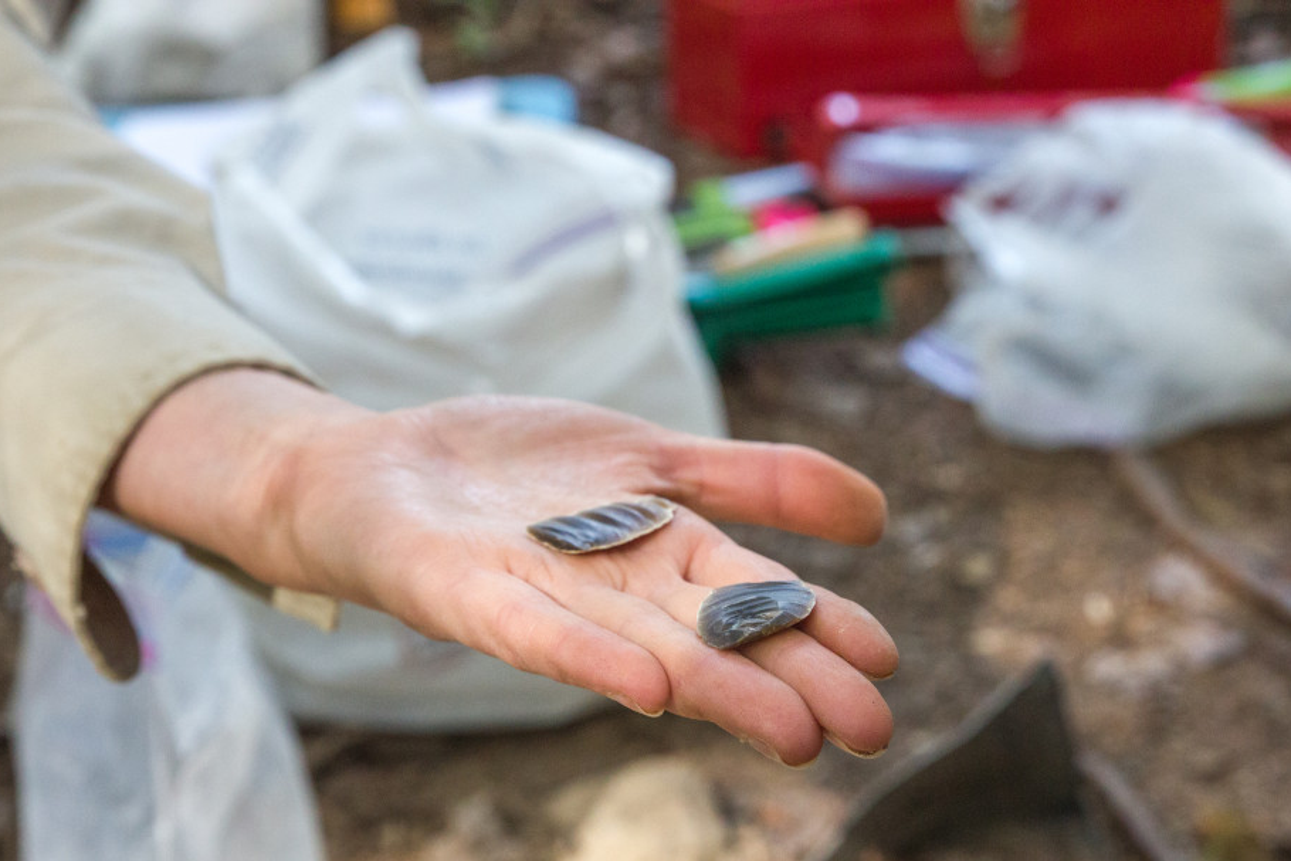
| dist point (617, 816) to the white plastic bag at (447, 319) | 29.6 centimeters |
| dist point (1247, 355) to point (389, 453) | 72.7 centimeters |
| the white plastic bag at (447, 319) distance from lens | 110.7 centimeters |
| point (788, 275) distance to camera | 142.5 centimeters |
